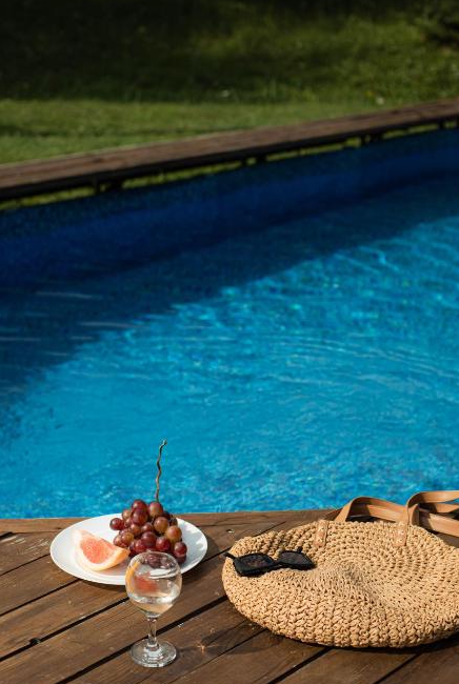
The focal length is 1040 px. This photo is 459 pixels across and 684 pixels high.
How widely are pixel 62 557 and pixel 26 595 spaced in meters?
0.16

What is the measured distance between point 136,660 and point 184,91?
12.1 m

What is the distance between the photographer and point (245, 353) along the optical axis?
21.9 ft

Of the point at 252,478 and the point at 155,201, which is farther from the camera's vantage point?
the point at 155,201

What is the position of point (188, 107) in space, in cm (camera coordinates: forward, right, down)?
(1292, -50, -290)

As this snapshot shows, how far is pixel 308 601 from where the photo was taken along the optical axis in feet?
8.29

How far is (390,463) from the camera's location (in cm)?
540

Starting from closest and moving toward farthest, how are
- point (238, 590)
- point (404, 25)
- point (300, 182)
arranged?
point (238, 590), point (300, 182), point (404, 25)

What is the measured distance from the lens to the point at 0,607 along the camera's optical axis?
2.65 metres

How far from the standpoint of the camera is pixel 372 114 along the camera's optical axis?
37.2 ft

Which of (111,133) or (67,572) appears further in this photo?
(111,133)

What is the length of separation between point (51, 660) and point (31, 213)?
6.55 m

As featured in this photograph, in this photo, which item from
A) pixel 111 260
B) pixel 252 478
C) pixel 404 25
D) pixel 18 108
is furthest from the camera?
pixel 404 25

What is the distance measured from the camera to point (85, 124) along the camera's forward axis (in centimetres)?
1179

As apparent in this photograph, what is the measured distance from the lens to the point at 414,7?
18.3 meters

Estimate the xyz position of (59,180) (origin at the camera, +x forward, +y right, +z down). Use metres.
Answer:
(8.31, -1.35, -1.29)

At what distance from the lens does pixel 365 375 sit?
638 centimetres

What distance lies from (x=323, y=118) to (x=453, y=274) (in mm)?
4296

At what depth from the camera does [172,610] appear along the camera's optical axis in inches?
105

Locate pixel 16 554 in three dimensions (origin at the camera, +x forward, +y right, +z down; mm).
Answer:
(2927, -598, 595)

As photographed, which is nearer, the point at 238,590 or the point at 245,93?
the point at 238,590

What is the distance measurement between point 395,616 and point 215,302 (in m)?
5.10

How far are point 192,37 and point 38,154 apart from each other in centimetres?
605
